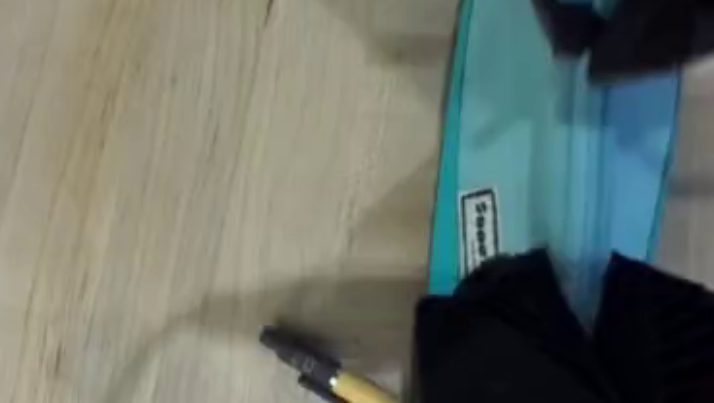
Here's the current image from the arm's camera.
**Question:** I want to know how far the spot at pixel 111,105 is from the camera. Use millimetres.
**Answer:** 304 millimetres

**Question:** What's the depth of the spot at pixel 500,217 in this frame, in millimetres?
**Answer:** 212 millimetres

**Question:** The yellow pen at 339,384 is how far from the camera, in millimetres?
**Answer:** 261 millimetres

